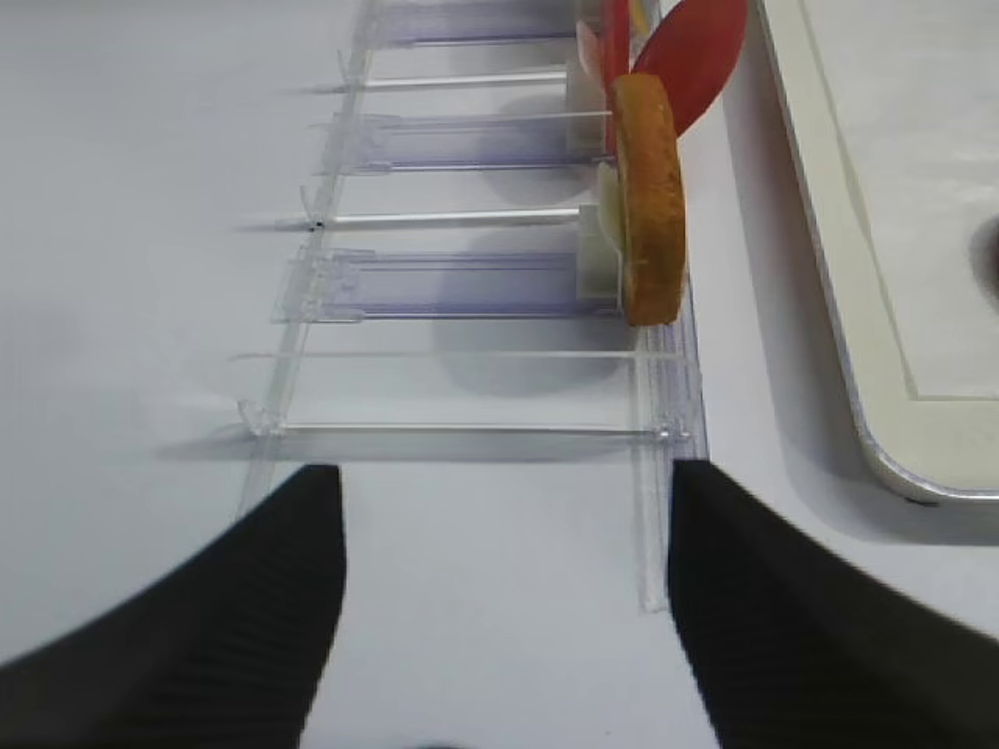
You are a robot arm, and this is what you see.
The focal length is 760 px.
The gap between the jaw tips and the bun near (648, 197) is about 18.5 cm.
